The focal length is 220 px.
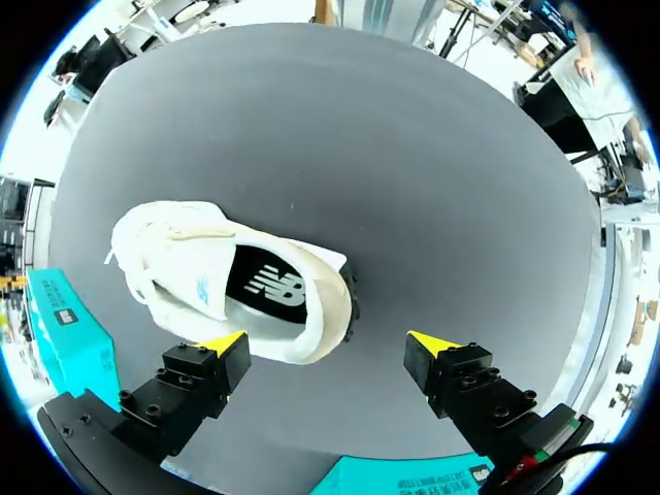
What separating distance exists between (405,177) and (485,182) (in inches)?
4.71

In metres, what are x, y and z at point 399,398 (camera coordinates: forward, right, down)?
(0.214, 0.088, 0.179)

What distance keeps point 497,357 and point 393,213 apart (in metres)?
0.26

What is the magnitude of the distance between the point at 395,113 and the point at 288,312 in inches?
10.05

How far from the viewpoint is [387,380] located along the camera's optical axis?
8.47 inches

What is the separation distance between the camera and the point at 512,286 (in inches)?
8.51

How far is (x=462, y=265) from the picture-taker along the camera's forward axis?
0.712ft

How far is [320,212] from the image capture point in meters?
0.22

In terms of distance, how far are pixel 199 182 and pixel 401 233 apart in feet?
0.79

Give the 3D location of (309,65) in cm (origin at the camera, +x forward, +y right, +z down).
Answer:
(22.2, -2.6, -26.4)

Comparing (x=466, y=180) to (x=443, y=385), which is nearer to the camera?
(x=443, y=385)

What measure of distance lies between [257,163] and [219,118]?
102mm

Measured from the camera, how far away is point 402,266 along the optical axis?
21.7 cm

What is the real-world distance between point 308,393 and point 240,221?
210 millimetres

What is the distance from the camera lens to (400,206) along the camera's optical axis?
21.8 centimetres

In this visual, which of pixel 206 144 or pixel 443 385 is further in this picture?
pixel 206 144

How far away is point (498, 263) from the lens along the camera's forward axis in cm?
21.7

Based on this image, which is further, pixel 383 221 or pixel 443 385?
pixel 383 221

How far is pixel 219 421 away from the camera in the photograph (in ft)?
0.71

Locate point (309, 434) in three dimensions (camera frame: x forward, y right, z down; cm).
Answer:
(21.4, -2.4, 24.1)

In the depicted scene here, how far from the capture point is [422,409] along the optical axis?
0.700 feet
